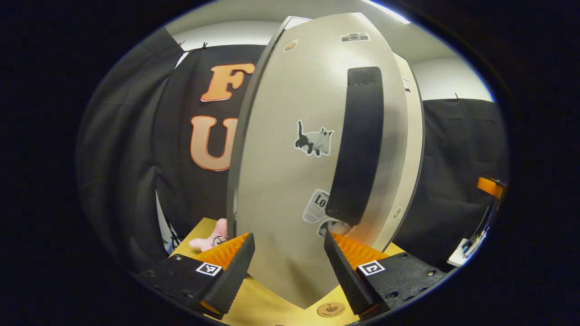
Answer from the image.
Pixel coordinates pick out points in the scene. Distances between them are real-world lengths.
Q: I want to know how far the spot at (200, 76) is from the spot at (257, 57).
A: They're about 14.8 inches apart.
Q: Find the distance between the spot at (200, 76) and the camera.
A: Depth: 23.0 inches.
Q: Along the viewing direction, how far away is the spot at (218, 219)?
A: Looks like 27.8 inches.
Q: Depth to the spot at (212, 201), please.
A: That's 27.2 inches.
